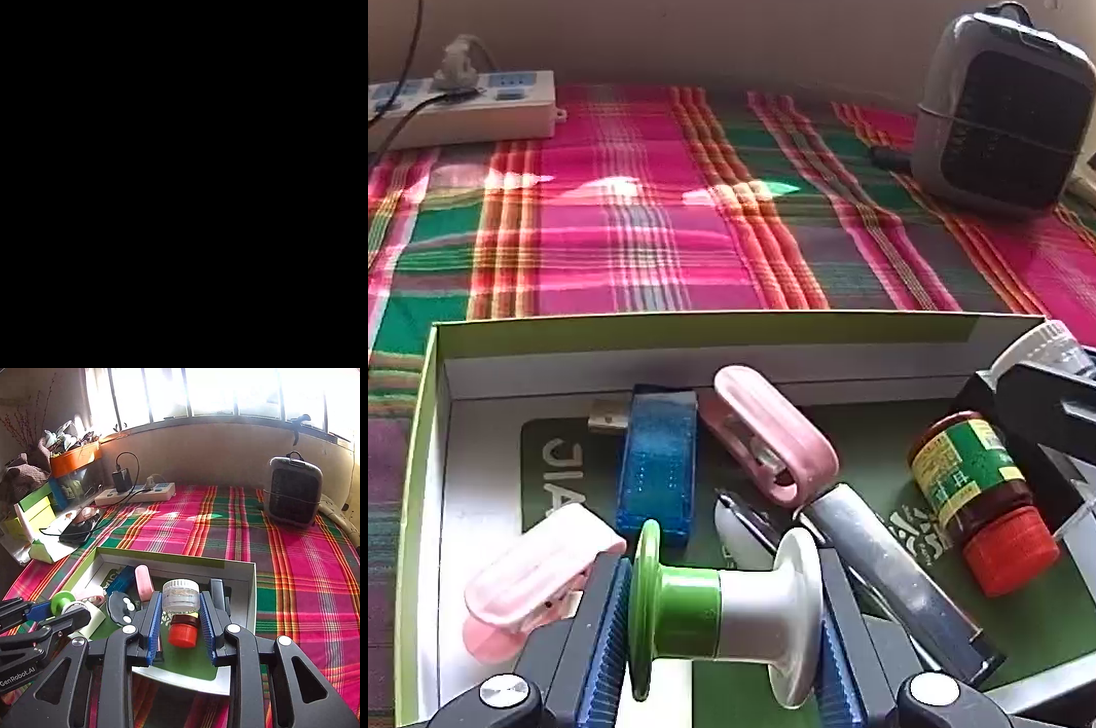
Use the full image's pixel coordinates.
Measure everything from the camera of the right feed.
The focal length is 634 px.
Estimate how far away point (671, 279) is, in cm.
27.9
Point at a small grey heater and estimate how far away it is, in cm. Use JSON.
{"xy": [1006, 130], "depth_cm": 34.7}
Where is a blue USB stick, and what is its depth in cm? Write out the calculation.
Position in the image: (656, 462)
Edge pixels: (622, 463), (697, 470)
Size in pixels = sqrt((697 - 622)^2 + (470 - 463)^2) = 75 px
Actual size: about 2.2 cm
Distance = focal length * actual size / size in pixels = 634 * 2.2 / 75 = 18.6 cm
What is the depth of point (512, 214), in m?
0.30
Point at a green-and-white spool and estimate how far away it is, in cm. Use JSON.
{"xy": [726, 621], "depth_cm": 10.1}
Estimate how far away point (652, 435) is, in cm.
19.3
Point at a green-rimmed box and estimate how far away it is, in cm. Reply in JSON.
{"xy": [713, 327], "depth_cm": 21.3}
